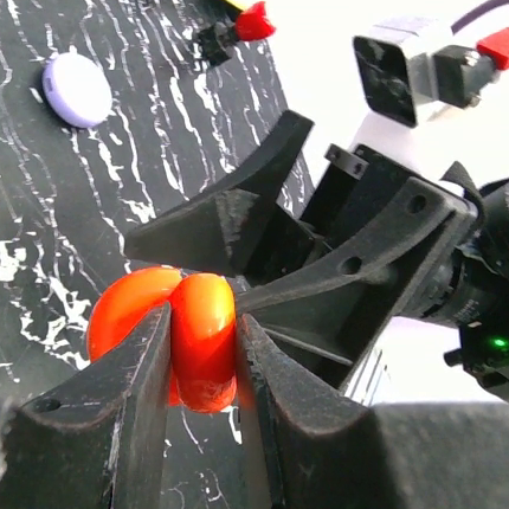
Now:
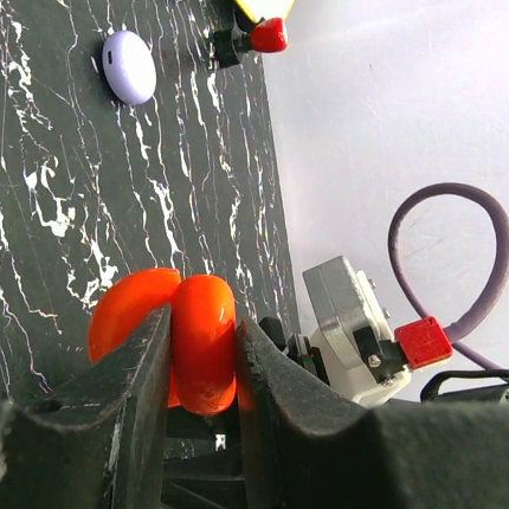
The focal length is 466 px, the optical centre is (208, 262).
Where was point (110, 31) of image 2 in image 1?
[54, 57]
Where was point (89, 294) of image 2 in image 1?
[53, 334]
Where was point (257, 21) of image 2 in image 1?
[244, 10]
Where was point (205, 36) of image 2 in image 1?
[186, 37]
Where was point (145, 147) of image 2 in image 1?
[114, 168]
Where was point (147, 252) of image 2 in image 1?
hidden
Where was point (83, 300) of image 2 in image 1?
[45, 342]
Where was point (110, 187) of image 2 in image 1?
[71, 218]
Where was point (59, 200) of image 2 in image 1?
[3, 243]
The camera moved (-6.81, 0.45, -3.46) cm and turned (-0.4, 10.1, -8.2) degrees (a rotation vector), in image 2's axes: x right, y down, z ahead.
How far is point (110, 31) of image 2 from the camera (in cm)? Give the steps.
In image 1: (54, 57)
Lens distortion: small
Without the rotation = (54, 57) rotated by (0.4, -10.1, 8.2) degrees = (-9, 10)
Parallax in x = -9 − 110 = -119 px
Pixels from centre = -9 − 208 = -217 px
Depth = (focal length × move right − pixels from centre × move ahead) ÷ parallax = (466 × (-6.81) − (-217) × (-3.46)) ÷ (-119) = (-3173.46 − 750.82) ÷ (-119) = -3924.28 ÷ (-119) = 33.0 cm
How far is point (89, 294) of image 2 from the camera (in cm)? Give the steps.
In image 1: (53, 334)
Lens distortion: small
Without the rotation = (53, 334) rotated by (0.4, -10.1, 8.2) degrees = (-54, 306)
Parallax in x = -54 − 89 = -143 px
Pixels from centre = -54 − 208 = -262 px
Depth = (focal length × move right − pixels from centre × move ahead) ÷ parallax = (466 × (-6.81) − (-262) × (-3.46)) ÷ (-143) = (-3173.46 − 906.52) ÷ (-143) = -4079.98 ÷ (-143) = 28.5 cm
